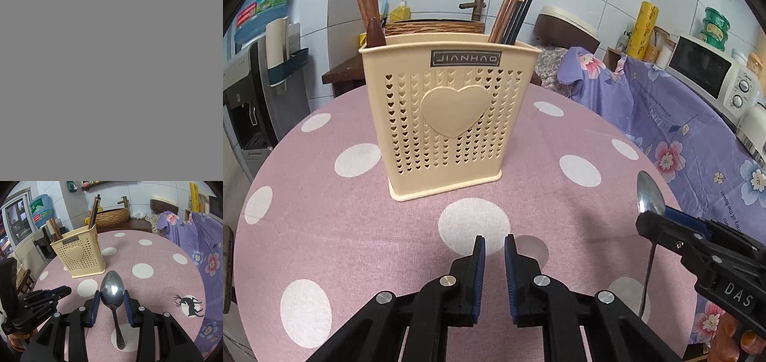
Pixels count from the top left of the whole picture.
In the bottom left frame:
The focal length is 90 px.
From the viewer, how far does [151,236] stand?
43.3 cm

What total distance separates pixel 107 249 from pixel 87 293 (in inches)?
9.52

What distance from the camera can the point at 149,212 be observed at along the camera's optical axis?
766 mm

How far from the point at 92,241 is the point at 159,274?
0.723 feet

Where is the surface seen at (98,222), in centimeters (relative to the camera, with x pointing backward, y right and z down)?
(-67.1, -11.6, -43.0)

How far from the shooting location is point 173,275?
22.1 centimetres

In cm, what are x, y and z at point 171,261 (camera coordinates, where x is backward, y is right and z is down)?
(-26.7, 22.6, -3.8)

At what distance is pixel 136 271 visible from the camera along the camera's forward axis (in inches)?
10.51

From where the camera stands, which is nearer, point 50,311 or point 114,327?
point 50,311

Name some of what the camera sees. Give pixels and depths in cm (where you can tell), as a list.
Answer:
- tap [126, 202]: 70.8 cm
- water dispenser [41, 211]
- rice cooker [164, 203]
- metal spoon [112, 290]: 11.6 cm

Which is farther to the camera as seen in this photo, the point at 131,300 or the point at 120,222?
the point at 120,222

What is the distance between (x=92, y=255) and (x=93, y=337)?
0.214 m

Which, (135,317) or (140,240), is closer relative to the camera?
(135,317)

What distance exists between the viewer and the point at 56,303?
4.36 inches

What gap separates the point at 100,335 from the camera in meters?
0.151

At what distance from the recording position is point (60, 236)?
0.238 m

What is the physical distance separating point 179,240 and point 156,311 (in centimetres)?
53.4

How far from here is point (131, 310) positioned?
7.7cm
